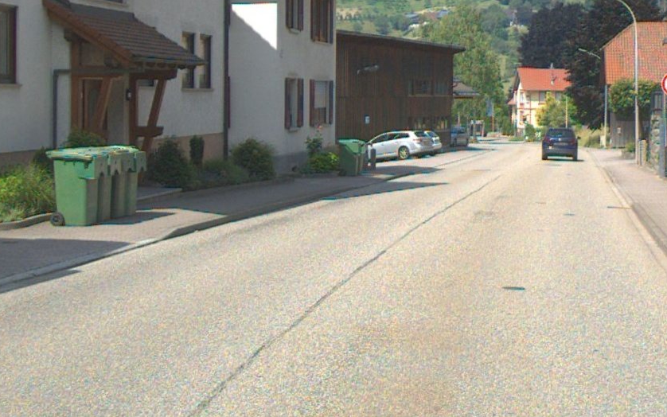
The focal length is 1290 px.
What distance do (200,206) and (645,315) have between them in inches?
549

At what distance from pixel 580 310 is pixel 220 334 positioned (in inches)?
132

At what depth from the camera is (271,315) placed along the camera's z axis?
35.1 ft

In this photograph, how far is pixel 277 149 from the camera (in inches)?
1551

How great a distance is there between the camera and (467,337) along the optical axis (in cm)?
964

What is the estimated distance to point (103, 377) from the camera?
26.9 feet

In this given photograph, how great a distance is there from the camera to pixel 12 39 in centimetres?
2174

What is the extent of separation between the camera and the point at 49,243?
57.1ft

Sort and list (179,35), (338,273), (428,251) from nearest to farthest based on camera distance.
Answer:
(338,273)
(428,251)
(179,35)

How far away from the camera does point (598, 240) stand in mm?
18608

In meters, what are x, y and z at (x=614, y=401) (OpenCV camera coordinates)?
(1.63, 1.07, 7.43)

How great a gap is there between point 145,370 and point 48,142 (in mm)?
15402

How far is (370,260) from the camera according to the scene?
592 inches

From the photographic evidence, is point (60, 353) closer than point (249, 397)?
No

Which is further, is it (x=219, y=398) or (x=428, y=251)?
(x=428, y=251)

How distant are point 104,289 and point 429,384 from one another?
5.74 metres

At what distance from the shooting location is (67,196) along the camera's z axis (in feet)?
63.4

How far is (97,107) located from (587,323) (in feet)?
56.1

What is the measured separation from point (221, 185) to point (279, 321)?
19.1 m

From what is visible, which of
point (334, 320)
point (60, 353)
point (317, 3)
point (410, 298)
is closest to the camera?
point (60, 353)

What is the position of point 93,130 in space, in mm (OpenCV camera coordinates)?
(-4224, -1326, 23139)

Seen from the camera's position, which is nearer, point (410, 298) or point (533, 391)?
point (533, 391)

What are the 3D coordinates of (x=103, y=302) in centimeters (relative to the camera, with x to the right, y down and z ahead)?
(-204, 79, 1182)
